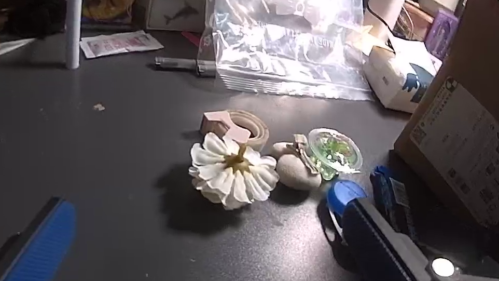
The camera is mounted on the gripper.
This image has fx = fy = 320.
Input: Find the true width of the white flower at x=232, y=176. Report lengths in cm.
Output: 5.3 cm.
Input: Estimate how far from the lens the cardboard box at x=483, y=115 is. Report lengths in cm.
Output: 18.8 cm.
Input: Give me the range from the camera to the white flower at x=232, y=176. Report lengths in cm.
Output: 18.0 cm.
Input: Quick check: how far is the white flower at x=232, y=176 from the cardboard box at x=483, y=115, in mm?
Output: 213 mm.
